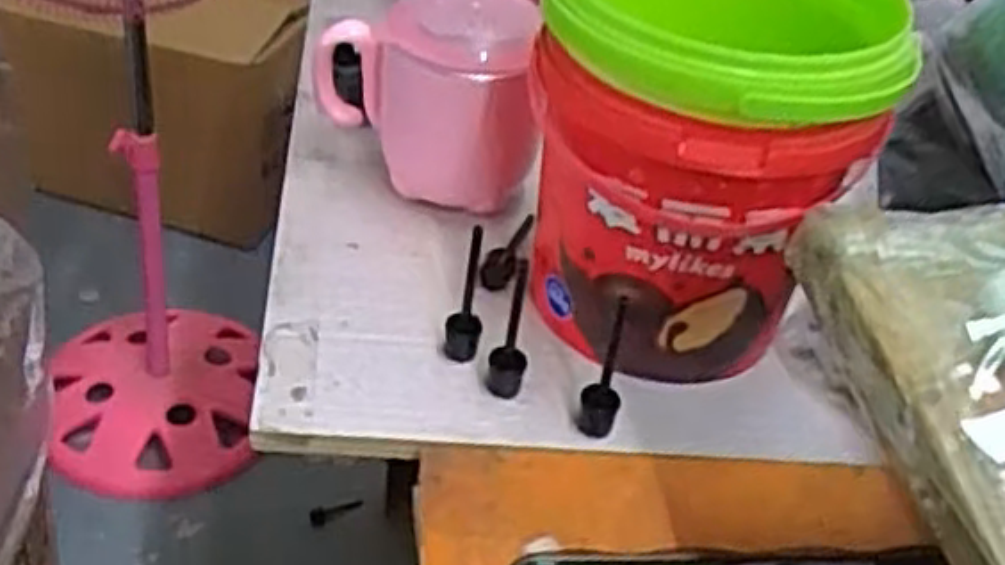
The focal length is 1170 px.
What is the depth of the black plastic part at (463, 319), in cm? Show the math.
Edge pixels: (480, 225), (457, 363)
True size ≈ 5.5 cm
Size in pixels = √((480 − 457)² + (363 − 225)²) = 140 px
Distance = focal length × true size ÷ size in pixels = 1170 × 5.5 ÷ 140 = 46.0 cm
